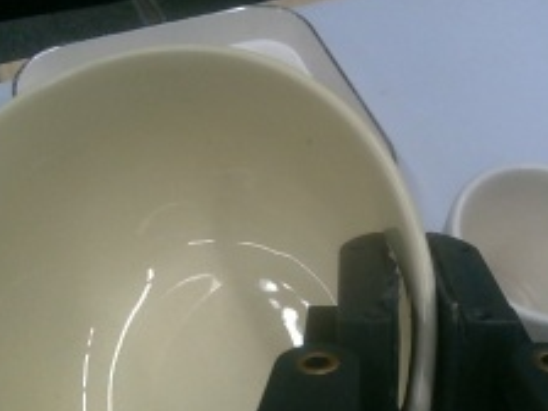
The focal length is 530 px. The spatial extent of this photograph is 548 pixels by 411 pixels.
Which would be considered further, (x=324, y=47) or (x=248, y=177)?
(x=324, y=47)

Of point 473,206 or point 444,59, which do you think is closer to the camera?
point 473,206

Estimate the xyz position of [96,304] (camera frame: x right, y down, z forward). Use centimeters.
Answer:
(-4.1, 2.4, 13.3)

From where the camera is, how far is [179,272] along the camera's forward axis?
140 mm

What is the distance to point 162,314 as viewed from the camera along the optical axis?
13.6 centimetres

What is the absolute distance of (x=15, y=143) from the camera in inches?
4.31

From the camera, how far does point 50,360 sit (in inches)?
4.85

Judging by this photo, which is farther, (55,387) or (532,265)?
(532,265)

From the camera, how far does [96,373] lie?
0.419 feet

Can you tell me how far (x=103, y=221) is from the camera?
132mm

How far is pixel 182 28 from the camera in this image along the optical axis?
0.996 ft

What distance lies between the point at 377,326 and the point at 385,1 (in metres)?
0.33

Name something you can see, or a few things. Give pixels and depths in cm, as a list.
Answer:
- top cream bowl (116, 289): 13.5 cm

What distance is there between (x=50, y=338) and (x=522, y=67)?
0.30 m

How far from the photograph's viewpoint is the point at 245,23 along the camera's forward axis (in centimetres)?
31.1

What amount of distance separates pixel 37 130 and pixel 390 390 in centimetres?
8.2

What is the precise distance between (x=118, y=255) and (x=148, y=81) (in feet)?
0.15

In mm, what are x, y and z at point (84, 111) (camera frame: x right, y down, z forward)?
(-36, -18, 110)
